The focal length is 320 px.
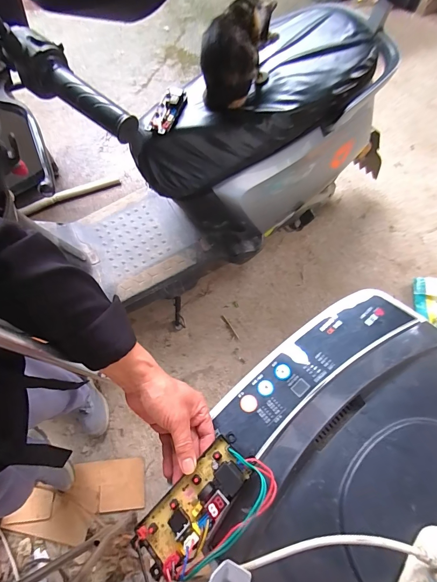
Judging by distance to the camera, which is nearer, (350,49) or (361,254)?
(350,49)

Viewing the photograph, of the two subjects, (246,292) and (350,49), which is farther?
(246,292)

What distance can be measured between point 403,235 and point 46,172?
4.812 ft

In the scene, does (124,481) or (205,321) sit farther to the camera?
(205,321)

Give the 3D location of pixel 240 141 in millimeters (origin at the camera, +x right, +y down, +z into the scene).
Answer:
(54, -376, 787)

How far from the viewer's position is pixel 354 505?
0.366m

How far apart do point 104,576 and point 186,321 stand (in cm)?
81.5

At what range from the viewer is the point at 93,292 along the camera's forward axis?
382 mm

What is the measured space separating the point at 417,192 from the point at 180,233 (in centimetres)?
119.5

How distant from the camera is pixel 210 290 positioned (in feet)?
4.411

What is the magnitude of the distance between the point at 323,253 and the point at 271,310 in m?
0.359

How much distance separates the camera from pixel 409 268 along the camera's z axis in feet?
4.402

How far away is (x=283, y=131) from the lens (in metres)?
0.790

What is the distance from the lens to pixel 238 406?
45.5 centimetres

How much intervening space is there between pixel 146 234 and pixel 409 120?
1.620 metres

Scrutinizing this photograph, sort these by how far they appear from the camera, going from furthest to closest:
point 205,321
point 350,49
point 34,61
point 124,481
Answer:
point 205,321
point 124,481
point 350,49
point 34,61

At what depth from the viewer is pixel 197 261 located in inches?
42.07

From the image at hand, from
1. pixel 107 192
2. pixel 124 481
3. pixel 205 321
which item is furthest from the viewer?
pixel 107 192

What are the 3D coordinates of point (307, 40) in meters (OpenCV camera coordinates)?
(0.227, -0.640, 0.797)

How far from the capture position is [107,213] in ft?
3.763

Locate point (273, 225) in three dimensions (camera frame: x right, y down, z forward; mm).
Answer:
(191, -230, 1108)

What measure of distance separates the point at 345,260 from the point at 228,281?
0.517 m

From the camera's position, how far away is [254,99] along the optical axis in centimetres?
78.9
